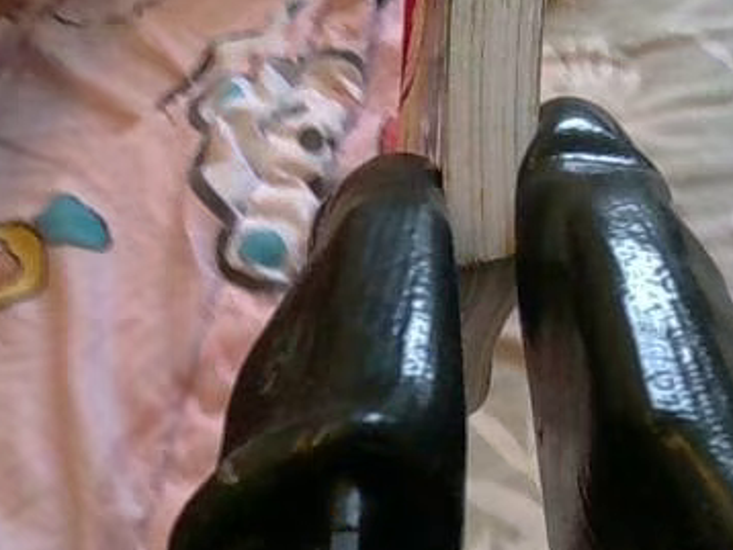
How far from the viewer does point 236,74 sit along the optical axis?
57.1 cm

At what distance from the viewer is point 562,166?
7.7 centimetres

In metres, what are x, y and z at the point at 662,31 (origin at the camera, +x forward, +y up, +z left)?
(0.586, 0.181, -0.218)

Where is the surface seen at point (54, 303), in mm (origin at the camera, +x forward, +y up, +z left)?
(462, -16, 168)

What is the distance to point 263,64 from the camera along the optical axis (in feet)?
1.865

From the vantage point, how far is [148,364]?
0.436 metres

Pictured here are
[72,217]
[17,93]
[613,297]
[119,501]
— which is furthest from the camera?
[17,93]

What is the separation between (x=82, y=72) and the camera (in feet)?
2.136

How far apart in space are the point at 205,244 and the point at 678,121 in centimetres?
31.3

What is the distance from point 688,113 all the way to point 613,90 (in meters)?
0.056

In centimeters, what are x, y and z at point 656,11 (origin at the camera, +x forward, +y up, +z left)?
(60.3, 20.1, -21.9)

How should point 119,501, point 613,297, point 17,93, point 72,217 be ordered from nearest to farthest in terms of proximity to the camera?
point 613,297, point 119,501, point 72,217, point 17,93

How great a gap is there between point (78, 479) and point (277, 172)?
0.202m

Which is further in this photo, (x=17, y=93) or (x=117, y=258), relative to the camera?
(x=17, y=93)

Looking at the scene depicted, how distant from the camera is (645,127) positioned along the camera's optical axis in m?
0.528

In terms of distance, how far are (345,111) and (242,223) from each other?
0.113 m

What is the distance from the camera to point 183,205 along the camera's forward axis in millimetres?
495

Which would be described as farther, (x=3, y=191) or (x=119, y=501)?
(x=3, y=191)

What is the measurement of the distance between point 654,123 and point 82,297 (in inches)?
14.47

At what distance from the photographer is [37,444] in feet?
1.359

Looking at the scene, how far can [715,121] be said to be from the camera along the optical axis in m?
0.519

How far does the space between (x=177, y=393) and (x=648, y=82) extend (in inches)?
14.66

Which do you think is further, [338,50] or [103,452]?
[338,50]
